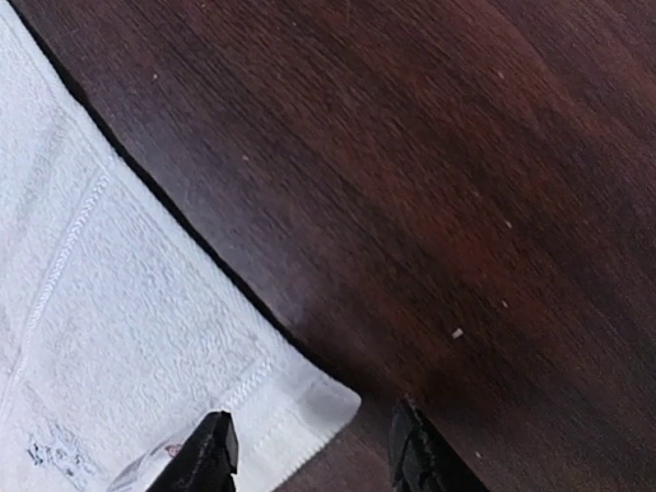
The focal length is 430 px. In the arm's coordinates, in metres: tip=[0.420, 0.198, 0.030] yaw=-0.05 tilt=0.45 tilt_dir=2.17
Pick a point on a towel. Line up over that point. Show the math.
Towel: at (73, 332)
Going straight down, the gripper lands at: (328, 404)
Gap right in the picture ≈ -0.091 m
Gap up in the picture ≈ 0.007 m
Picture right, in the arm's axes = (cos(yaw), sin(yaw)) = (cos(-0.05), sin(-0.05)) = (0.999, -0.050)
Picture up, in the arm's axes = (-sin(yaw), cos(yaw)) = (0.050, 0.999)
Move = gap right × picture right + gap up × picture up = -0.091 × (0.999, -0.050) + 0.007 × (0.050, 0.999) = (-0.091, 0.012) m
New position = tip + move = (0.420, 0.198) + (-0.091, 0.012) = (0.329, 0.210) m
Distance to move = √((-0.091)² + 0.012²) = 0.092 m
Already lined up (within 0.02 m)? 0.092 ≥ 0.02, so no
